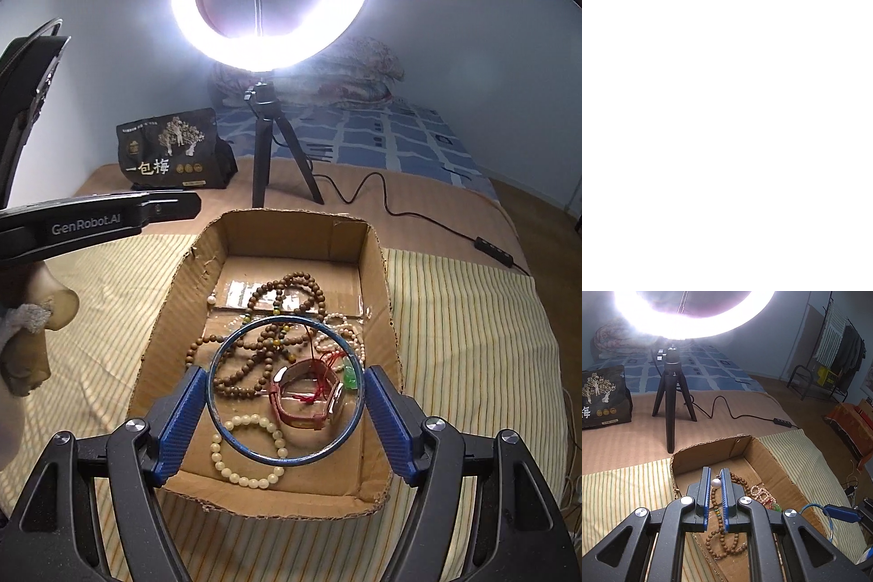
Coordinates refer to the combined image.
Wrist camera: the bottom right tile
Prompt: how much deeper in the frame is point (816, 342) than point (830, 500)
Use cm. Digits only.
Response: 92.9

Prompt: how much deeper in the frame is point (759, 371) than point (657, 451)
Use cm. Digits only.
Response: 149.9

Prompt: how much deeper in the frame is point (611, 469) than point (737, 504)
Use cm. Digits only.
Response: 13.2

